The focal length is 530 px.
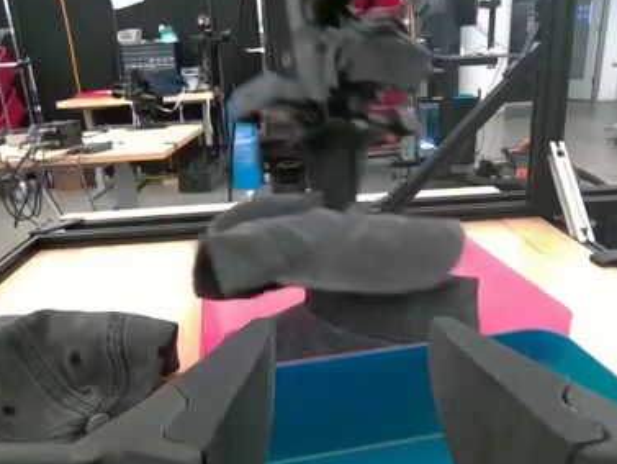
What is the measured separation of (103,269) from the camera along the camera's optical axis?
0.696 m

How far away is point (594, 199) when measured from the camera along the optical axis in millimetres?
775

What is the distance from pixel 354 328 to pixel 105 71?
388.8 centimetres

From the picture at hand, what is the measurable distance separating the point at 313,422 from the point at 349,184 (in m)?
0.187

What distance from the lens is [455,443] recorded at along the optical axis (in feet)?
0.297

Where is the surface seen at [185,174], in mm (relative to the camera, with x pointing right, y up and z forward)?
(-599, 278, 2600)

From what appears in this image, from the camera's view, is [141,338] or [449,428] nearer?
[449,428]

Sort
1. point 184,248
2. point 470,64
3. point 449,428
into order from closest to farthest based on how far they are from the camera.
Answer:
point 449,428
point 184,248
point 470,64

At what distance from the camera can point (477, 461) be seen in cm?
8.3

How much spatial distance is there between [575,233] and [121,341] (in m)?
0.581

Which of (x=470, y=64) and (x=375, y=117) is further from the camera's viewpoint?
(x=470, y=64)

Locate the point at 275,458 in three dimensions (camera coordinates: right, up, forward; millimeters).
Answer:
(-21, -143, 329)

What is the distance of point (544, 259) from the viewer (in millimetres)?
636

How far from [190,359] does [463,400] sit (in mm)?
412

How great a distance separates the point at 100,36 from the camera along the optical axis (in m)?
3.712

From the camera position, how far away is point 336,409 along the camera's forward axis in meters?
0.334

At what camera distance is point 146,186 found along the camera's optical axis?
2847mm
